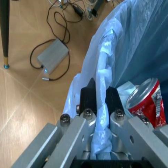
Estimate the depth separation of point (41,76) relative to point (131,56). 28.4 inches
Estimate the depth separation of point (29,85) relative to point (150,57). 26.0 inches
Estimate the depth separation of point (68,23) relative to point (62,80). 10.5 inches
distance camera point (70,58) 41.9 inches
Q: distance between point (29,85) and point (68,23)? 25.9 inches
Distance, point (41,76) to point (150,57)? 33.3 inches
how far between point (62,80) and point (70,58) 8.0 inches
